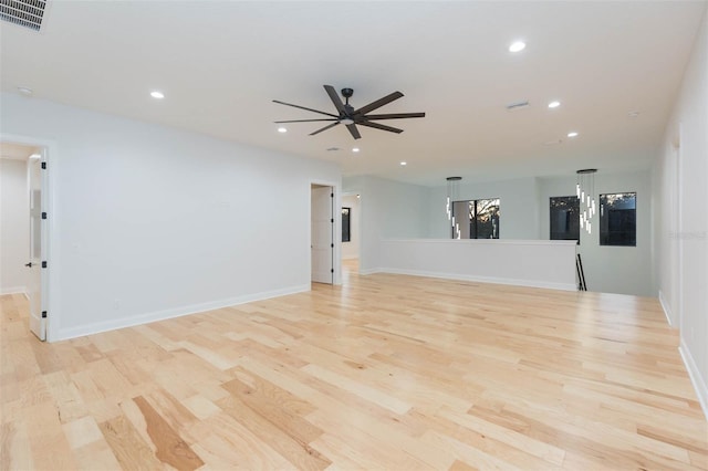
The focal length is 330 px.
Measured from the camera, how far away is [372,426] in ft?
6.91

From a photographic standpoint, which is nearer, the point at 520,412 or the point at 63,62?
the point at 520,412

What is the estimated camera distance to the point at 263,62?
296 centimetres

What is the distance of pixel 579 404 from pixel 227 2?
12.2ft

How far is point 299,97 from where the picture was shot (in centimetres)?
370

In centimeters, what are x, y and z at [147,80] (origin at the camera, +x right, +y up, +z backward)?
(-207, 156, -328)

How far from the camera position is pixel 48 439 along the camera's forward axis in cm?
202

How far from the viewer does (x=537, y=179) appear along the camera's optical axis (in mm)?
9734

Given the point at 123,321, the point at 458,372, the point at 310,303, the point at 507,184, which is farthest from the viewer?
the point at 507,184

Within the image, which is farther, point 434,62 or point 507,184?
point 507,184

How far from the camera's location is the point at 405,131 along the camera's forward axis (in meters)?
5.04

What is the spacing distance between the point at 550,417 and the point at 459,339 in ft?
5.06

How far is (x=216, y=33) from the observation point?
8.32ft

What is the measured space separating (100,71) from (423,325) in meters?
4.46

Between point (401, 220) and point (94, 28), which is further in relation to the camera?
point (401, 220)

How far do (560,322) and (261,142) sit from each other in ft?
17.3

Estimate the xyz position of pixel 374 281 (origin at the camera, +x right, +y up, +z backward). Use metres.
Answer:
(0.50, -1.12, -7.93)

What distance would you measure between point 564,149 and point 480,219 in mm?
4919

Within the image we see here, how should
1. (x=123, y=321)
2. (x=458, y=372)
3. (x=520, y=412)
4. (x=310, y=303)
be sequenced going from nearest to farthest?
(x=520, y=412) → (x=458, y=372) → (x=123, y=321) → (x=310, y=303)

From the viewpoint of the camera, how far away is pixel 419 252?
29.3ft

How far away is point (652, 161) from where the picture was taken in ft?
23.9

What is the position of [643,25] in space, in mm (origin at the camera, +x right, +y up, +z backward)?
(2167, 1571, -2443)

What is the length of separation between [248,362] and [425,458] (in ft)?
6.33
